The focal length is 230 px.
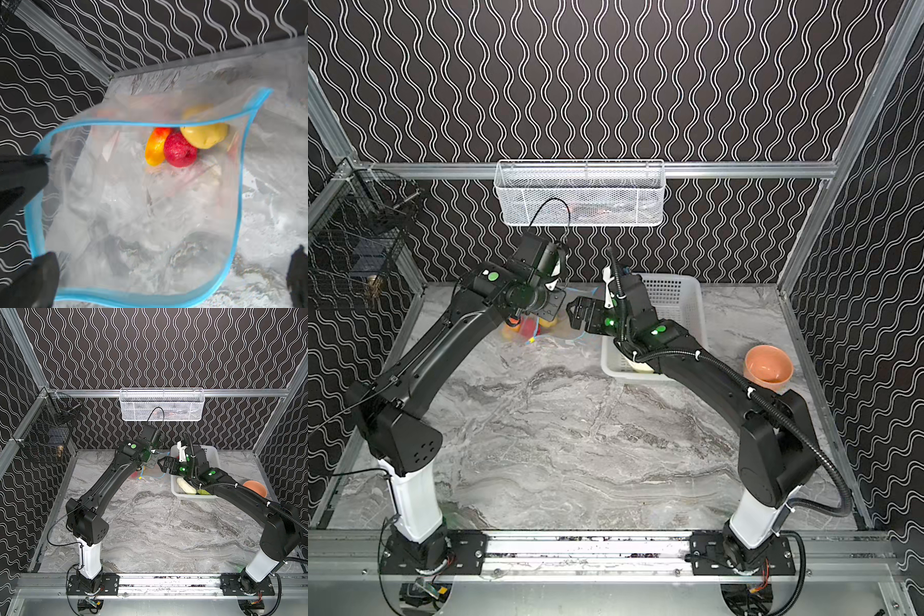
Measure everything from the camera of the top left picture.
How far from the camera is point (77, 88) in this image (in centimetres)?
70.6

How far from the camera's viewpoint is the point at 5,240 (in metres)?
0.617

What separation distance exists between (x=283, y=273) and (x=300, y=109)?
0.680 feet

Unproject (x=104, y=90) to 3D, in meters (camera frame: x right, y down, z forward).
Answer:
(-0.161, -0.199, 0.769)

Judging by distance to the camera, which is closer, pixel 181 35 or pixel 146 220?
pixel 146 220

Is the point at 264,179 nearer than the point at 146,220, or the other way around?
the point at 264,179

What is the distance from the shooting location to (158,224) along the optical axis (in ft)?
1.354

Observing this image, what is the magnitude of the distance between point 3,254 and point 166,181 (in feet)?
1.512

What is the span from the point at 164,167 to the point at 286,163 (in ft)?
0.687

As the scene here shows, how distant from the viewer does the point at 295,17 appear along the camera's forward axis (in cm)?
35.3

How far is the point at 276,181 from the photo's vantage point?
0.309 meters

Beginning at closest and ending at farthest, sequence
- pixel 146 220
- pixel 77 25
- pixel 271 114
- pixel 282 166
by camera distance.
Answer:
pixel 282 166
pixel 271 114
pixel 146 220
pixel 77 25

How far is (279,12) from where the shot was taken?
356mm

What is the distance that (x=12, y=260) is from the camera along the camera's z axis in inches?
24.87

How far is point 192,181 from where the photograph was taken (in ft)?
1.293

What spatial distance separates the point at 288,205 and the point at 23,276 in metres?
0.301

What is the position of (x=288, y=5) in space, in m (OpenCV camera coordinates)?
(0.220, -0.228, 0.341)

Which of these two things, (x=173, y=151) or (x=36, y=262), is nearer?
(x=36, y=262)

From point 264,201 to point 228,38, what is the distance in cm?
31.5

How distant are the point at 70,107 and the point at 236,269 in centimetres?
58.8

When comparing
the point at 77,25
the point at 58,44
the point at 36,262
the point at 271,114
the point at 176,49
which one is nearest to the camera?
the point at 36,262

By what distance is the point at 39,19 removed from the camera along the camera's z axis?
1.950 feet

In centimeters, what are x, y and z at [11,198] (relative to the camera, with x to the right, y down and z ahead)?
(-7.5, 2.1, 13.3)
